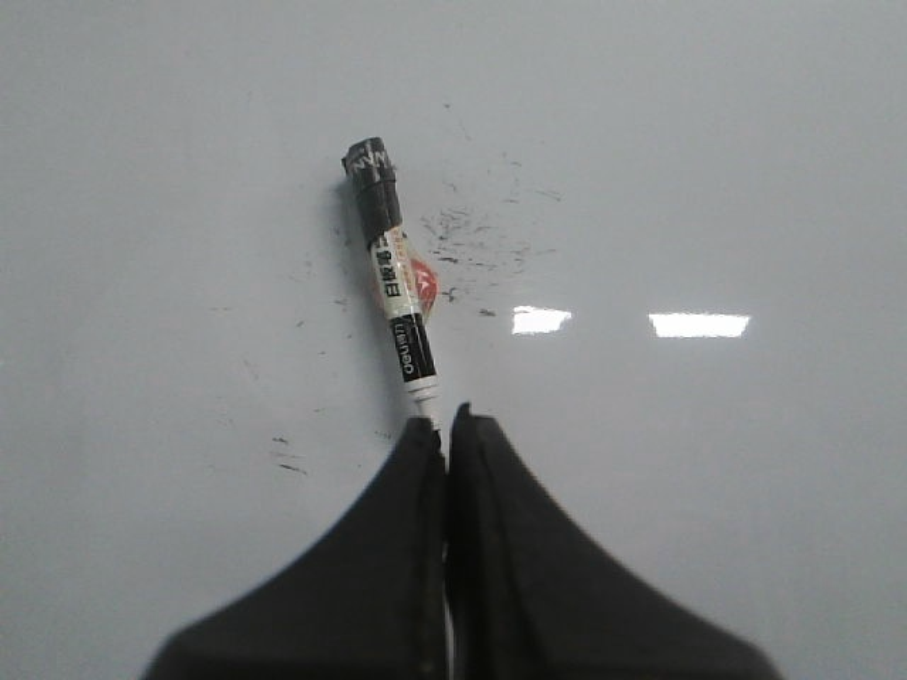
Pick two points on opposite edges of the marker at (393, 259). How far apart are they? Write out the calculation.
True size ≈ 13.0 cm
Opposite edges: (361, 142), (439, 422)
Apparent size = √((439 − 361)² + (422 − 142)²) = 291 px
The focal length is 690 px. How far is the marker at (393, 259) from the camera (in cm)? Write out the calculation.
Depth = focal length × true size ÷ apparent size = 690 × 13.0 ÷ 291 = 30.8 cm
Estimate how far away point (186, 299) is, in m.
0.325
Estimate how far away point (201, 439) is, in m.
0.321
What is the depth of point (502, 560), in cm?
7.7
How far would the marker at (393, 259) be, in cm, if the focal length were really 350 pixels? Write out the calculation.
Depth = focal length × true size ÷ apparent size = 350 × 13.0 ÷ 291 = 15.6 cm
